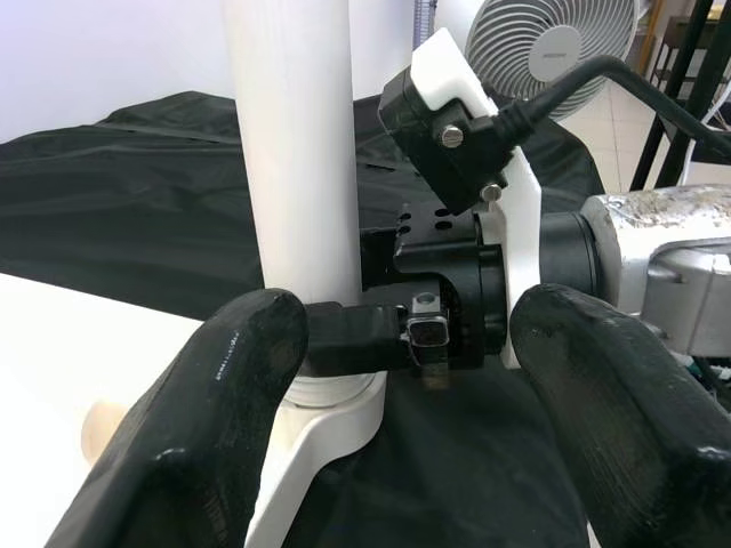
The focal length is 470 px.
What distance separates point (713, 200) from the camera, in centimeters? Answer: approximately 14.9 cm
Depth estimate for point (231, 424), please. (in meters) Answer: approximately 0.062 m
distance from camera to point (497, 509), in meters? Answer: approximately 0.180 m
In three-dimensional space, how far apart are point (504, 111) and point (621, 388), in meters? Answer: approximately 0.089 m
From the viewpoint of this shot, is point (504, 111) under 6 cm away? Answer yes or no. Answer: no
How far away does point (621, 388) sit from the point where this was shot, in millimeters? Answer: approximately 63 mm
